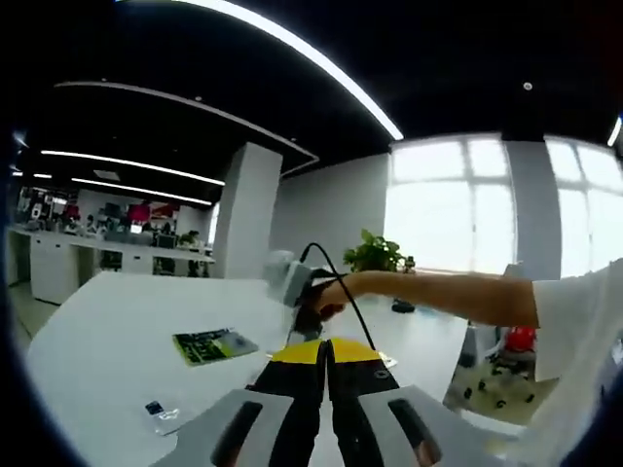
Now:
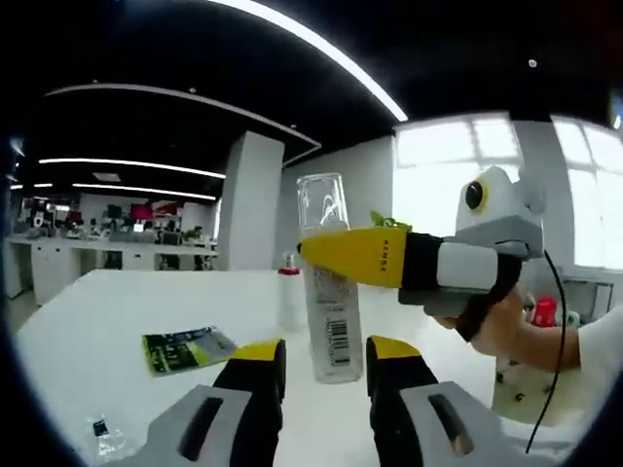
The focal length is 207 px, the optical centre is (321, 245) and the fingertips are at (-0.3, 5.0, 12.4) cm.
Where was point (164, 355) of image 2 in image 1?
[196, 350]
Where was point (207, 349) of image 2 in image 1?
[230, 345]
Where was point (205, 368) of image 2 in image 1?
[232, 359]
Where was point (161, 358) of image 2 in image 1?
[193, 352]
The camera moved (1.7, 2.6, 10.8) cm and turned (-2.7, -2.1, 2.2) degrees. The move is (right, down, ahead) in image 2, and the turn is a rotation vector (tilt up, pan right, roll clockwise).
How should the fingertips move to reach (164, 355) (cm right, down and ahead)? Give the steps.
Match in image 1: (196, 350)
Lens distortion: too large to triangulate
Depth ≈ 20.5 cm
Right of the camera ≈ -23.0 cm
Down from the camera ≈ 16.2 cm
From the fingertips = (right, down, depth) − fingertips = (-23.0, 16.2, 20.5) − (-0.3, 5.0, 12.4) = (-22.7, 11.2, 8.1) cm
Between the fingers? no
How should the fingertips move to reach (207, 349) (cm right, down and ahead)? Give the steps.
Match in image 1: (230, 345)
Lens distortion: too large to triangulate
Depth ≈ 26.2 cm
Right of the camera ≈ -18.1 cm
Down from the camera ≈ 16.6 cm
From the fingertips = (right, down, depth) − fingertips = (-18.1, 16.6, 26.2) − (-0.3, 5.0, 12.4) = (-17.8, 11.6, 13.8) cm
Between the fingers? no
